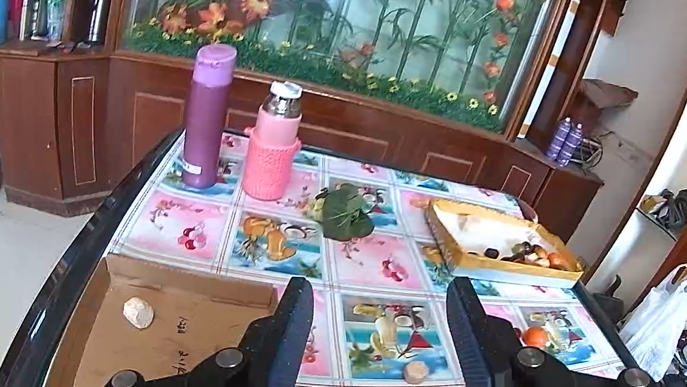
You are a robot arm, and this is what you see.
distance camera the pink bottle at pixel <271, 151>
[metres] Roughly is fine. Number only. 0.55
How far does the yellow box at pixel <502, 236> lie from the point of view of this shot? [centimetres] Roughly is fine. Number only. 75
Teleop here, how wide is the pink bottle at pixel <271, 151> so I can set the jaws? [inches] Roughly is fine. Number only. 3
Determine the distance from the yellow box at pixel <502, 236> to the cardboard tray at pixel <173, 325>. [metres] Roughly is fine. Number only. 0.64
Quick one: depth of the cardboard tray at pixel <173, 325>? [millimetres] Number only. 322
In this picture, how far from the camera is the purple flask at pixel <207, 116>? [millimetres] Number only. 505
